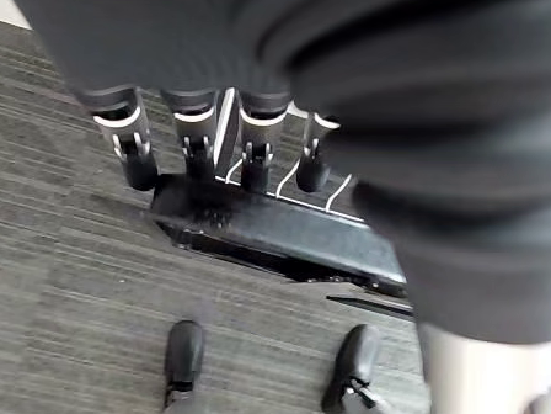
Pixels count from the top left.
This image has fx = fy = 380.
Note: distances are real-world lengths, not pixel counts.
The distance from the spot at pixel (9,194) to the spot at pixel (410,243) is 74 centimetres.
Checking the spot at pixel (140,388) against the spot at pixel (410,243), the farther from the camera turns out to be the spot at pixel (140,388).
Ranking the spot at pixel (9,194) and the spot at pixel (159,79) by depth, the farther comes out as the spot at pixel (9,194).
